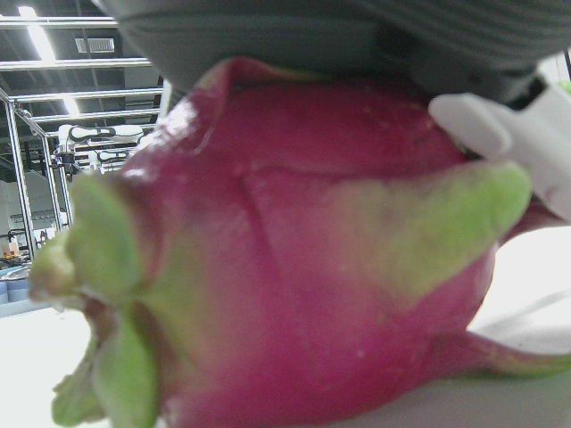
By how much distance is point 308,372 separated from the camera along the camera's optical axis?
85 mm

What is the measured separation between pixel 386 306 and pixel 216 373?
3.8cm

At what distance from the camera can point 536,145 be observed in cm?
9.1

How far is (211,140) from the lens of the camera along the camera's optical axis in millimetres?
89

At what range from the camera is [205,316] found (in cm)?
8.2

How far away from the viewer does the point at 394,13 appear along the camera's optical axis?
0.07m

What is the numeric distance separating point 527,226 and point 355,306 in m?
0.06

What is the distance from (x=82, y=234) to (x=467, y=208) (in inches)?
3.17

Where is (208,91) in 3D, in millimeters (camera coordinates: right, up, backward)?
(-17, 27, -91)

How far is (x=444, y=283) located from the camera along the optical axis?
93 millimetres

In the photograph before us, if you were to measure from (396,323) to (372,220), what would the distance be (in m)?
0.02

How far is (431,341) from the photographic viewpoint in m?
0.10

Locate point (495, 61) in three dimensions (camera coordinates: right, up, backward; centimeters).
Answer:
(3.9, 2.8, -7.6)

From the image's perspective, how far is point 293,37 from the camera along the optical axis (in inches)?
3.16

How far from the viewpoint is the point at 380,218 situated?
8.5cm

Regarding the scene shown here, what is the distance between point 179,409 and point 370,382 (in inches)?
1.64

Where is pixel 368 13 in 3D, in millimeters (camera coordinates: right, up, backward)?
(15, 37, -76)

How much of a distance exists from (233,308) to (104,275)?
2.7 centimetres
